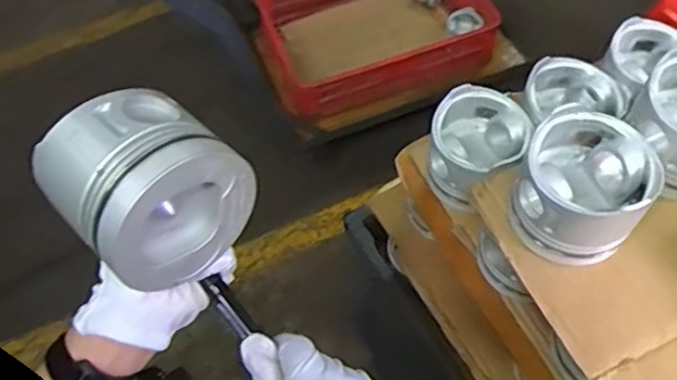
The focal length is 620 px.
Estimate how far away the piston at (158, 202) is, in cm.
40.0
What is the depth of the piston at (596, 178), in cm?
53.7
